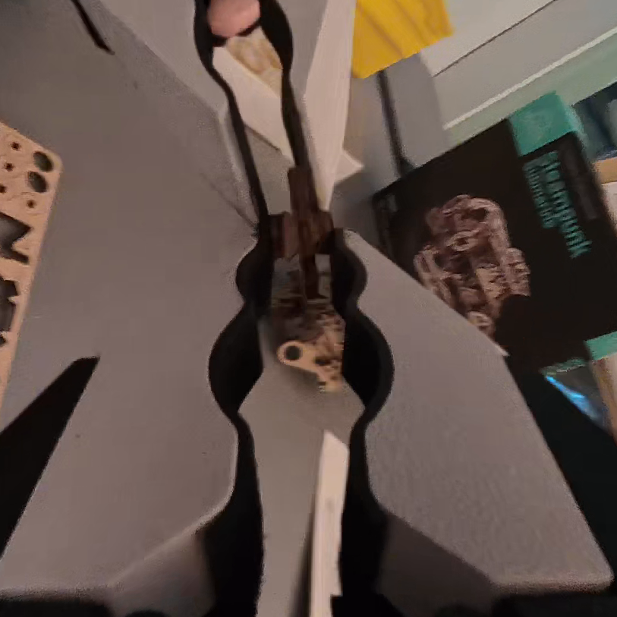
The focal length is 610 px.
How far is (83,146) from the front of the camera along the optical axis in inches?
11.26

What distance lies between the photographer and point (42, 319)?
0.776 ft

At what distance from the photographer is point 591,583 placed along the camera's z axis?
0.065 m

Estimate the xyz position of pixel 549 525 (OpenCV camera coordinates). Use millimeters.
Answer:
(28, 25, 70)

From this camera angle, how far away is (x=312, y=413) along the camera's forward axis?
1.167 feet

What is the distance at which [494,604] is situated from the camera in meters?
0.064

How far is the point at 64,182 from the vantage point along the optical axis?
0.270m

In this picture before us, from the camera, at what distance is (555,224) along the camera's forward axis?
1.374ft

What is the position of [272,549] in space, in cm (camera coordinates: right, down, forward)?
(-1.7, 11.3, 29.2)

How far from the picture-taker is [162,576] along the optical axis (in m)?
0.067

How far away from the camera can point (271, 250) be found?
13.2 cm
